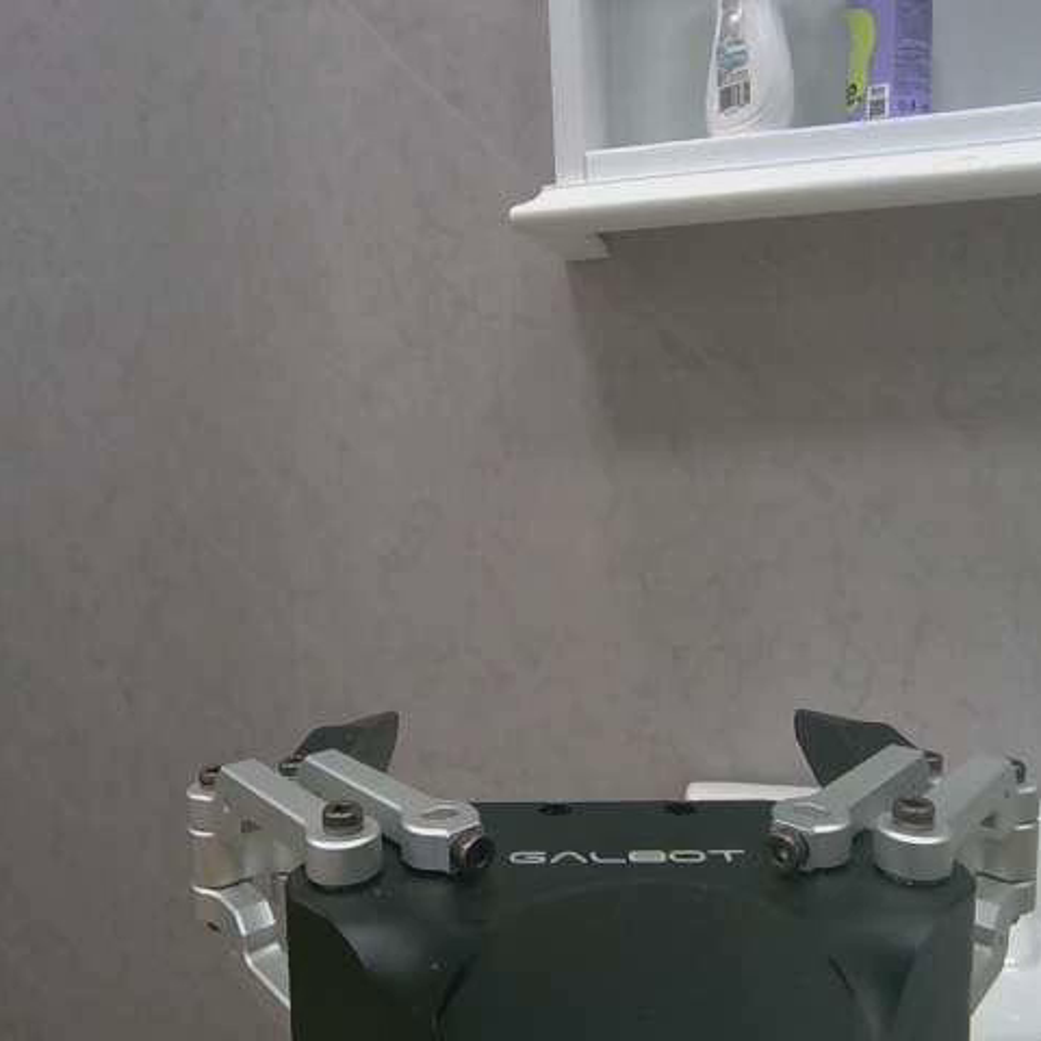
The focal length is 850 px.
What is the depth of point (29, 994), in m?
0.795
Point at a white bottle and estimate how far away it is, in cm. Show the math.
Location: (751, 92)
Opposite edges: (710, 68), (792, 68)
Size in pixels = 792 - 710 = 82 px
Actual size: about 4.3 cm
Depth = focal length * actual size / size in pixels = 850 * 4.3 / 82 = 44.6 cm
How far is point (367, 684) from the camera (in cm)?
66.1
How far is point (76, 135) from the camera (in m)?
0.642
